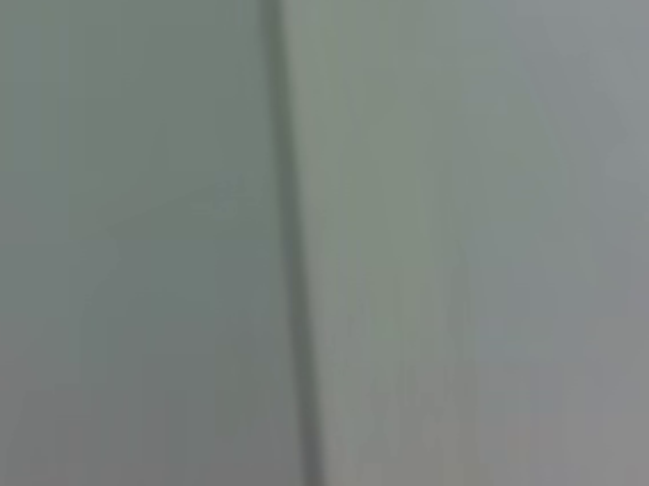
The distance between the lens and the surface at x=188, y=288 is 125 centimeters.
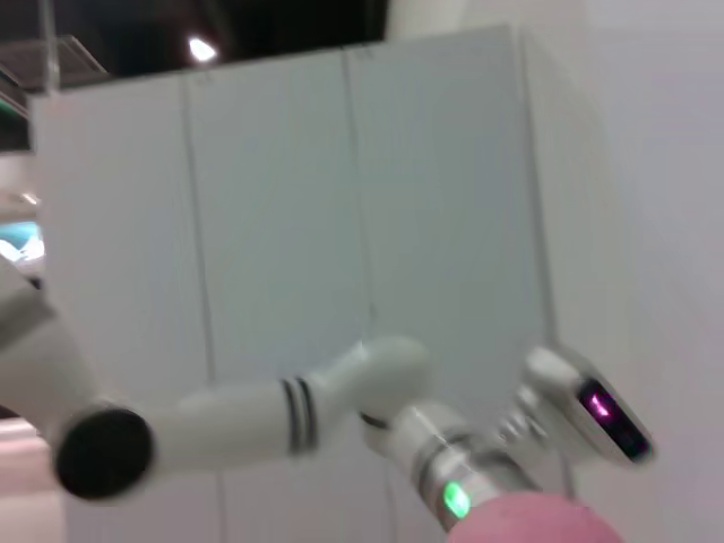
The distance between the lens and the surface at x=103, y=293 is 138 centimeters.
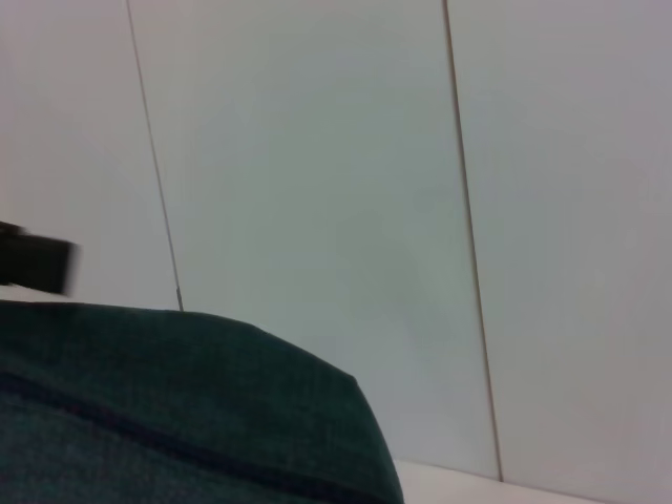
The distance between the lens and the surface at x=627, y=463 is 40 centimeters.
